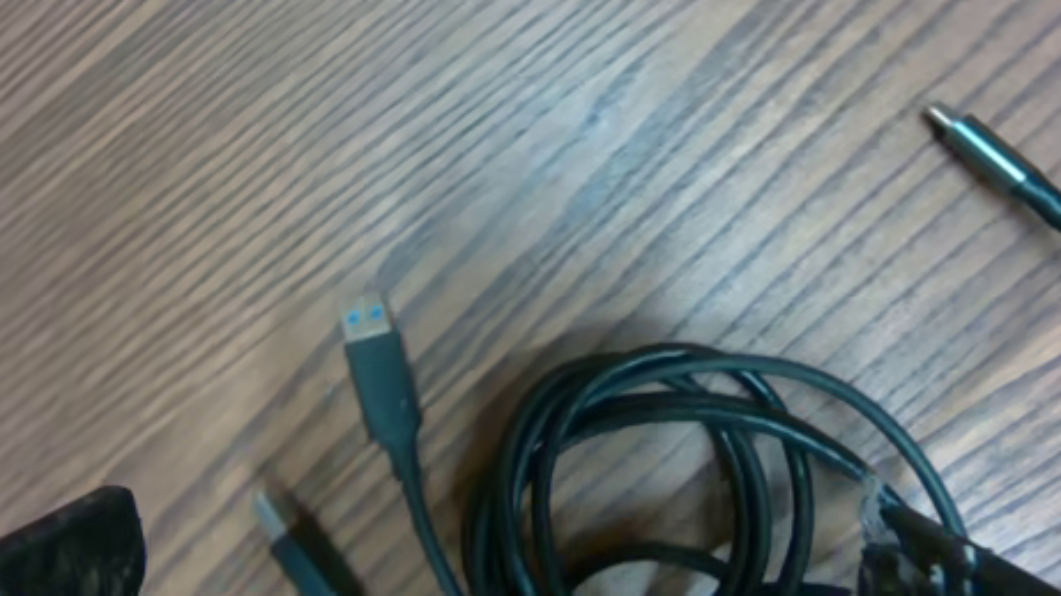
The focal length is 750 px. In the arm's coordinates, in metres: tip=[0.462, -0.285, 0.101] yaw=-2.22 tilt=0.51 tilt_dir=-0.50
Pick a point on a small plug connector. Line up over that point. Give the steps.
Small plug connector: pixel (963, 132)
Where the gripper would land: (539, 426)
Gap right in the image ≈ 0.104 m
Gap up in the image ≈ 0.073 m
Image right, in the arm's axes = (cos(yaw), sin(yaw)) = (cos(-2.22), sin(-2.22)) = (-0.605, -0.797)
Image up, in the arm's axes = (-sin(yaw), cos(yaw)) = (0.797, -0.605)
Move = gap right × image right + gap up × image up = 0.104 × (-0.605, -0.797) + 0.073 × (0.797, -0.605) = (-0.005, -0.127) m
Goal = tip + move = (0.462, -0.285) + (-0.005, -0.127) = (0.457, -0.412) m
Length of the move = √((-0.005)² + (-0.127)²) = 0.127 m
Already lined up (within 0.02 m)? 0.127 ≥ 0.02, so no
